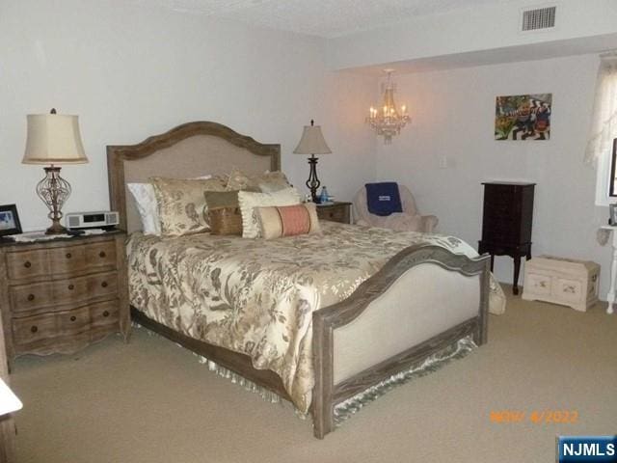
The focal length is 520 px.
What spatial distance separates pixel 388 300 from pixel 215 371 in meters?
1.24

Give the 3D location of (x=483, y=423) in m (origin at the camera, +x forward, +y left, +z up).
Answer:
(2.66, -0.90, -0.98)

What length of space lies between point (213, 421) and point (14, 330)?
4.85ft

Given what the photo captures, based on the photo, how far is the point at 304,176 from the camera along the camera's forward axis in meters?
5.52

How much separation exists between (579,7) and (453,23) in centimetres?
100

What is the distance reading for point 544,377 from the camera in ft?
10.4

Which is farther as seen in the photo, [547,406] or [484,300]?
[484,300]

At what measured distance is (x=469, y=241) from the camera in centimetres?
559

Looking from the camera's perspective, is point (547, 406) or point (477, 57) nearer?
point (547, 406)

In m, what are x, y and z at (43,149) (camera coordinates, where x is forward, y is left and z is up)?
(3.29, 1.68, 0.52)

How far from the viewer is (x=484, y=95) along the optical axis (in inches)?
207

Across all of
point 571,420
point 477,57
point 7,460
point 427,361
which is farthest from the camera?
point 477,57

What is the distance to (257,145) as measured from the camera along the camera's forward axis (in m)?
4.94

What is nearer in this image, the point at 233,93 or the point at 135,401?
the point at 135,401

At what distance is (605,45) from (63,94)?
4247 millimetres

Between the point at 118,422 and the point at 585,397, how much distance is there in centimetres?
255

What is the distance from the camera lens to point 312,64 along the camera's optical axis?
17.8ft

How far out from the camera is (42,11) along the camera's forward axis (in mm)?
3646

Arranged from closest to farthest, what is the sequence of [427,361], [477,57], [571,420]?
[571,420], [427,361], [477,57]

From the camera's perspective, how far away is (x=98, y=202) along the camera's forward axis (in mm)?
4055

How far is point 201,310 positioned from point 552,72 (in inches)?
152

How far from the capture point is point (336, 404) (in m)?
2.61

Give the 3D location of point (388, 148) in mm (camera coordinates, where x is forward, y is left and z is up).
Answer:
(6207, -962, 997)
